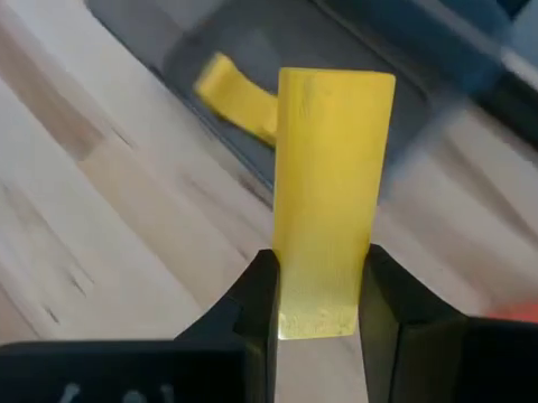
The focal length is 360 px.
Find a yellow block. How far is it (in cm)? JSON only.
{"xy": [334, 102], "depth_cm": 8.1}
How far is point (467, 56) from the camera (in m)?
0.225
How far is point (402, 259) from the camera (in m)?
0.229
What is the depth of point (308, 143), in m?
0.084
